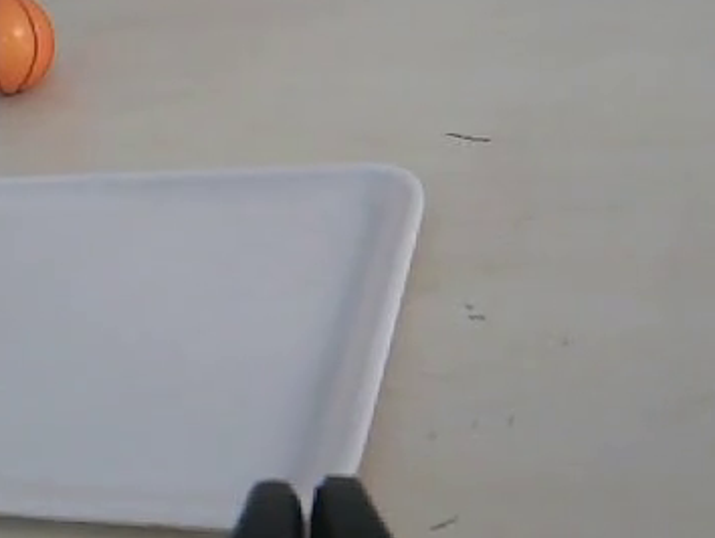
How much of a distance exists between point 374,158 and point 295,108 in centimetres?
7.2

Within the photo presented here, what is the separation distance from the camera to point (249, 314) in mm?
397

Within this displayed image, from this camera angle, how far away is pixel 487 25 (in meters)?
0.544

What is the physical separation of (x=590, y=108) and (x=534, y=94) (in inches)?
1.20

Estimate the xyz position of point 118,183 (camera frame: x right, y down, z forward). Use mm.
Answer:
(-119, -43, 490)

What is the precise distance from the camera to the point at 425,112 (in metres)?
0.488

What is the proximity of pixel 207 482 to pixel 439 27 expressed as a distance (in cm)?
31.3

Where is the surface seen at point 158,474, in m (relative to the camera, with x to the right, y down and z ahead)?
(-0.069, 0.071, 0.343)

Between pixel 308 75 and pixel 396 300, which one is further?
pixel 308 75

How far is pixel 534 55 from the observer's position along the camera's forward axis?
20.06 inches

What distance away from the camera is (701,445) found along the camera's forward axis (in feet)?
1.017

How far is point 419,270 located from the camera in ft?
1.310

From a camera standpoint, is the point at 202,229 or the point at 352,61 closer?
the point at 202,229

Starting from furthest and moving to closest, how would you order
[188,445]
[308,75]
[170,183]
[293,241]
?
[308,75] → [170,183] → [293,241] → [188,445]

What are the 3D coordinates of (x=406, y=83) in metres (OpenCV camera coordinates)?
(0.025, -0.094, 0.512)

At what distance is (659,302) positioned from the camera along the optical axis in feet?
1.180

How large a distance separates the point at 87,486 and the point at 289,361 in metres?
0.085

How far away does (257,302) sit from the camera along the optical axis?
40.2 cm

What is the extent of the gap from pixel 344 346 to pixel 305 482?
6.2 cm

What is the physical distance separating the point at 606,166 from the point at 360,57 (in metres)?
0.173

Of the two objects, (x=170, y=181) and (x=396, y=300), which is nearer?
(x=396, y=300)

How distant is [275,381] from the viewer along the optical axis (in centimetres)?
36.6

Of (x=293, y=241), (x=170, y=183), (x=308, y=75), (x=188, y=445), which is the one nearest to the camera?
(x=188, y=445)
